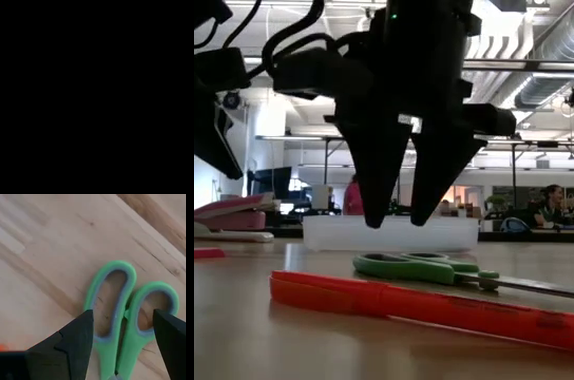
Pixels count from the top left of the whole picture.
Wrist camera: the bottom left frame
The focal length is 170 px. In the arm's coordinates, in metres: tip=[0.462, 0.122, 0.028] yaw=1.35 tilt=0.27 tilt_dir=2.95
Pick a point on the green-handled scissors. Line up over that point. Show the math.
Green-handled scissors: pixel (120, 320)
Going straight down, the gripper lands at: (123, 308)
Error right in the image ≈ -0.003 m
Error up in the image ≈ -0.010 m
Image right, in the arm's axes = (cos(yaw), sin(yaw)) = (cos(1.35), sin(1.35)) = (0.219, 0.976)
Image up, in the arm's axes = (-sin(yaw), cos(yaw)) = (-0.976, 0.219)
Move = error right * image right + error up * image up = -0.003 * (0.219, 0.976) + (-0.010) * (-0.976, 0.219) = (0.009, -0.005) m
New position = tip + move = (0.462, 0.122) + (0.009, -0.005) = (0.471, 0.117) m
Distance to move = sqrt(0.009^2 + (-0.005)^2) = 0.010 m
Lined up already (within 0.02 m)? 0.010 < 0.02, so yes
